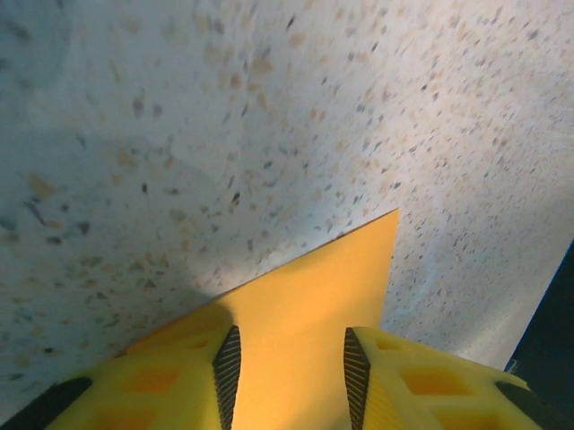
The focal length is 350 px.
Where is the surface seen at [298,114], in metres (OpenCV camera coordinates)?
(0.003, -0.023, 0.080)

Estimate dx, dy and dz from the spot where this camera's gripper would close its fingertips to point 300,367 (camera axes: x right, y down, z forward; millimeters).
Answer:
(4, 22, 34)

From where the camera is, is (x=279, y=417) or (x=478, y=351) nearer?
(x=279, y=417)

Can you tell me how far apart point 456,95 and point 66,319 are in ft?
0.430

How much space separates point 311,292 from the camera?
0.113 metres

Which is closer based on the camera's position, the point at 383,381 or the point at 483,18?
the point at 383,381

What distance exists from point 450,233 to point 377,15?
11.9cm

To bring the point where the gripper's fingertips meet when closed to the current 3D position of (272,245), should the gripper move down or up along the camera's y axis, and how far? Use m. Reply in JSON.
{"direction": "up", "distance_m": 0.026}

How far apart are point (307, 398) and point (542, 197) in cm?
23.7

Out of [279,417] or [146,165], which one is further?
[279,417]

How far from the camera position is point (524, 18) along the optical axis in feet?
0.432

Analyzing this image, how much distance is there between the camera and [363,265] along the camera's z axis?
128mm

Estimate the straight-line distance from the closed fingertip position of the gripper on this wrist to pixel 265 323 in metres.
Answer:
0.013

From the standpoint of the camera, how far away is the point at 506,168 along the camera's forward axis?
185mm

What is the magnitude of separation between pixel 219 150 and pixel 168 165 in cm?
1.1

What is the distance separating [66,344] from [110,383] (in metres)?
0.013

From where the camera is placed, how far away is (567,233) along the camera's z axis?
1.331ft

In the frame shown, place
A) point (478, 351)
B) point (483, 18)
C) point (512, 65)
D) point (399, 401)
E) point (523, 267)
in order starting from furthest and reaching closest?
point (478, 351)
point (523, 267)
point (512, 65)
point (483, 18)
point (399, 401)

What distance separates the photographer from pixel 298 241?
9.8 cm

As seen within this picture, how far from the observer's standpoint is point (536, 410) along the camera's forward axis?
0.177 feet

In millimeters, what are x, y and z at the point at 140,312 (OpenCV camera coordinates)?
(-31, 21, 74)

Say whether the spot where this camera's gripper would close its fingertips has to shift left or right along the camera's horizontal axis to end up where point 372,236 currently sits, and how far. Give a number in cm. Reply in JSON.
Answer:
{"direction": "right", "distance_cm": 2.9}

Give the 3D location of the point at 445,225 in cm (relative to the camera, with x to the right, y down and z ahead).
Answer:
(7.4, 0.5, 16.2)

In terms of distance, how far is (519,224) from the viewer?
0.250m

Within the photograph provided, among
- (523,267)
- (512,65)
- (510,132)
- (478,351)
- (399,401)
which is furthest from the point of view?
(478,351)

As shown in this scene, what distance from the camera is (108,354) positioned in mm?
73

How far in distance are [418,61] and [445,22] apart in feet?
0.048
